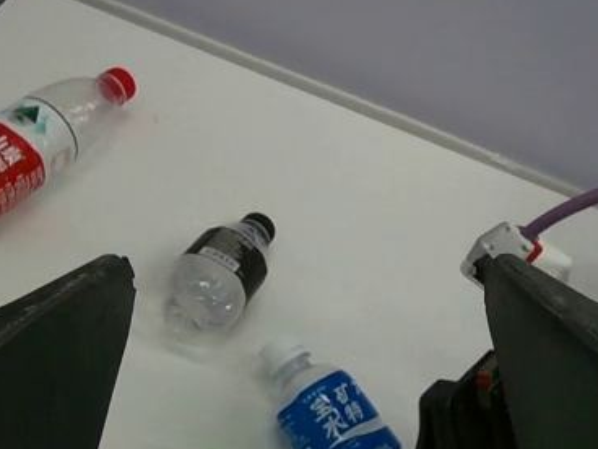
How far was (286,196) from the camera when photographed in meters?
0.614

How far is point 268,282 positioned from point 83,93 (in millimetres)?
217

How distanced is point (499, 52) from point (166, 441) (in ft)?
1.794

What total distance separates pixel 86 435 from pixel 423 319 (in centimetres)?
47.9

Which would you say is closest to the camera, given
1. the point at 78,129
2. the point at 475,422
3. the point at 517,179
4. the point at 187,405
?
the point at 475,422

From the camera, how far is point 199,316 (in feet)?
1.464

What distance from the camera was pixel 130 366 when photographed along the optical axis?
1.485ft

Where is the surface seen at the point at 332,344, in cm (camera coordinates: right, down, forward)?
(2.8, 9.7, 52.5)

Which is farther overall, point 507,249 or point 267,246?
point 267,246

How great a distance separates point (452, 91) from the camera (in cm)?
76.1

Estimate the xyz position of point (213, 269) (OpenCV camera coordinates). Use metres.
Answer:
(-0.060, 0.031, 0.456)

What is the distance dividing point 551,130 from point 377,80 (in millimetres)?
232

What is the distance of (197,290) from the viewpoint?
44.4cm

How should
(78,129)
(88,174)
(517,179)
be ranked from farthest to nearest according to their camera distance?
(517,179) → (88,174) → (78,129)

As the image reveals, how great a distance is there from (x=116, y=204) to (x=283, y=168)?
175 mm

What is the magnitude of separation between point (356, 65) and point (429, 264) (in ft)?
0.879

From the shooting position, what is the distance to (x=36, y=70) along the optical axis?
1.956 feet

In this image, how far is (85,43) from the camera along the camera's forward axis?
64.5 cm

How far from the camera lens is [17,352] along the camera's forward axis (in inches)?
3.93

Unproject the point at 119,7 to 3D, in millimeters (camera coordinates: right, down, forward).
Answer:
(-202, -244, 716)

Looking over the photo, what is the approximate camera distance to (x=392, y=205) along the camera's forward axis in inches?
26.03

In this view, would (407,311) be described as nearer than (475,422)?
No

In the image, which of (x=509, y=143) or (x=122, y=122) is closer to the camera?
(x=122, y=122)
